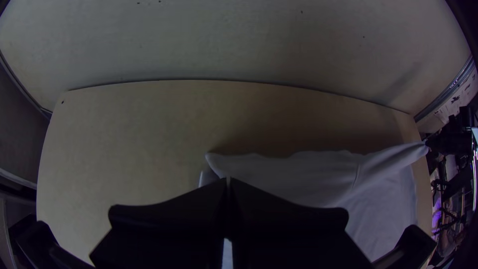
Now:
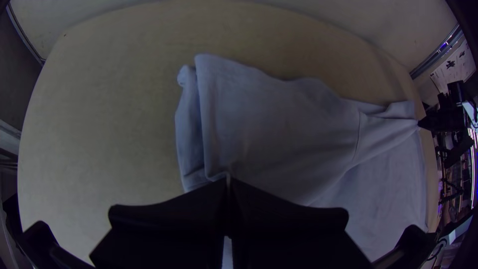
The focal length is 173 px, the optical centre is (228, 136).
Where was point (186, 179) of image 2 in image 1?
out of view
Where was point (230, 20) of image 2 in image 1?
[245, 118]
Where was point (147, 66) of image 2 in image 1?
[162, 184]
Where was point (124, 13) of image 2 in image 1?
[127, 87]
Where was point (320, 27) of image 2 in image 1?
[336, 102]
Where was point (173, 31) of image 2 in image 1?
[184, 134]
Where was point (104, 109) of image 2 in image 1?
hidden
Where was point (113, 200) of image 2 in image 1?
out of view
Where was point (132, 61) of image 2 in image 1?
[145, 173]
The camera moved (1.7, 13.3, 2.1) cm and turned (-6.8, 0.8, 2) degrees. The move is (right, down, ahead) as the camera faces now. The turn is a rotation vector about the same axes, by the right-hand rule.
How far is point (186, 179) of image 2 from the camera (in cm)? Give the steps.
In image 1: out of view, so can't triangulate
Depth by eye ~ 14.7 cm
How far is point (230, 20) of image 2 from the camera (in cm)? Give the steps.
In image 1: (245, 118)
Lens distortion: too large to triangulate
Depth by eye ~ 24.2 cm
